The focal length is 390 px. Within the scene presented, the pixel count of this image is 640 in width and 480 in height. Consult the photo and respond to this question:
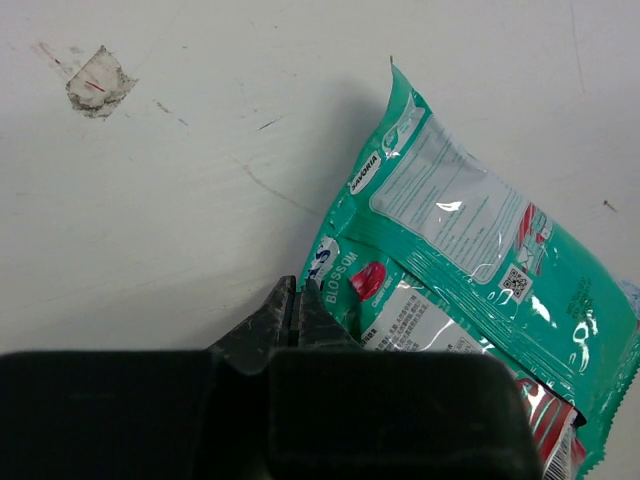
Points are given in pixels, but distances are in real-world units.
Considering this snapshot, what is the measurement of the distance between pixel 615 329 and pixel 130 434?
19.8 centimetres

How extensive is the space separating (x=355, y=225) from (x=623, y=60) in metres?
0.24

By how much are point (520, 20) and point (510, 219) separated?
155 millimetres

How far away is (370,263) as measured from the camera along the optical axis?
148mm

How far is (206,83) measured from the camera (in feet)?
0.56

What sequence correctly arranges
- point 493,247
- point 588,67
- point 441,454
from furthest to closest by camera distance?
point 588,67 → point 493,247 → point 441,454

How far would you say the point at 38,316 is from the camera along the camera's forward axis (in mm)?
132

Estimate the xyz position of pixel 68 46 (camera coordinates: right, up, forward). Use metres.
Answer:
(-0.099, 0.080, 0.158)

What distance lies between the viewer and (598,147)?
23.0 centimetres

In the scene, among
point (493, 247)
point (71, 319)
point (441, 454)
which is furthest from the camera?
point (493, 247)

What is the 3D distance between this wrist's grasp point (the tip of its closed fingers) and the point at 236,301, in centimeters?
2.5

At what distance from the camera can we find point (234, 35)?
180mm

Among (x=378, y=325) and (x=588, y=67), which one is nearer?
(x=378, y=325)

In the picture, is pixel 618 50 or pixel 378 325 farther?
pixel 618 50

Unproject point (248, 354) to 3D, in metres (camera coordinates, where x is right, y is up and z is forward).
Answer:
(-0.013, -0.022, 0.077)

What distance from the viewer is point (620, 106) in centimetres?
24.5

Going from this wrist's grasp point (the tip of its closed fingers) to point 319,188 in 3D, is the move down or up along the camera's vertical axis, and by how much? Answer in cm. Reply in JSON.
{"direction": "up", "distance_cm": 4.1}

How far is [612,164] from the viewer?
0.752 feet

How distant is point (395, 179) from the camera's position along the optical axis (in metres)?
0.16

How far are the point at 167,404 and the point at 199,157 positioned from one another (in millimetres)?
143

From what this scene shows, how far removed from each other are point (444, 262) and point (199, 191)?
10.1 centimetres

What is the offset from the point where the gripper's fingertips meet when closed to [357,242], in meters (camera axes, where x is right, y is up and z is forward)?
(0.023, 0.017, 0.003)

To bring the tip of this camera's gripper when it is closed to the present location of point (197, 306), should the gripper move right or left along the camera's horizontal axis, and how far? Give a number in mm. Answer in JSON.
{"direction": "left", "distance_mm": 38}

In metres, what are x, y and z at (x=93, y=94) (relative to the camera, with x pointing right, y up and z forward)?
(-0.088, 0.060, 0.156)

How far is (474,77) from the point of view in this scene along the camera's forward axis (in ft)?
0.71

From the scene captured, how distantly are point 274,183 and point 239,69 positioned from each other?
2.22 inches
